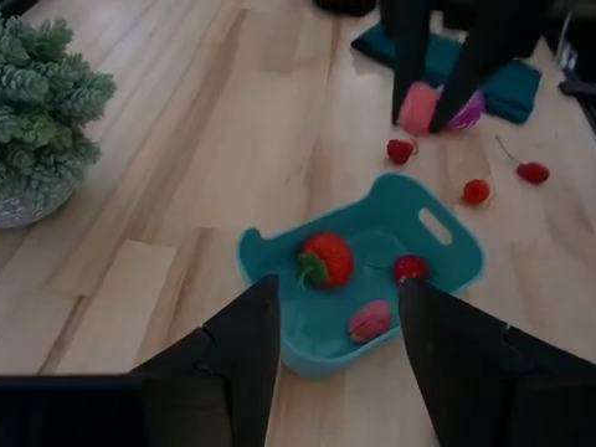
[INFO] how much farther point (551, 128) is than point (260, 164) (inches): 4
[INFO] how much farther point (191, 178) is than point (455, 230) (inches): 3
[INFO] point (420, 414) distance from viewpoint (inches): 10
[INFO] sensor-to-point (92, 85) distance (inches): 11
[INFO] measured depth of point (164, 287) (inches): 11
